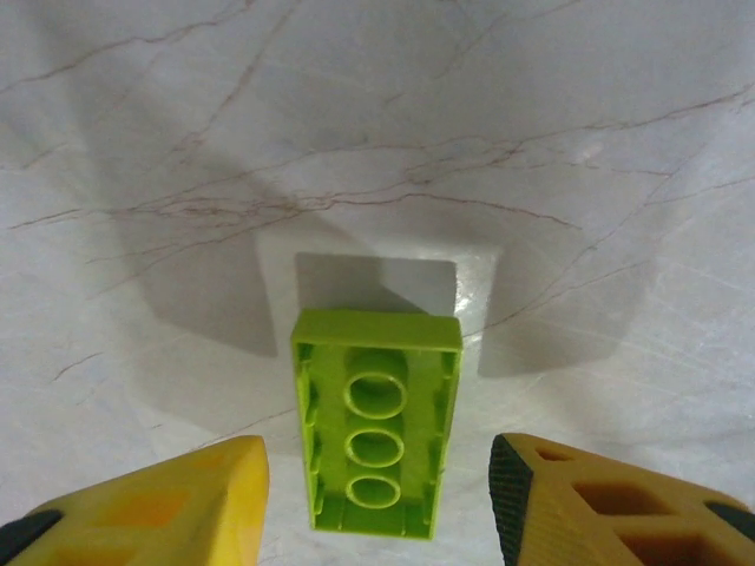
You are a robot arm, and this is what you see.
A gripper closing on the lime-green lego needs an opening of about 0.031 m.
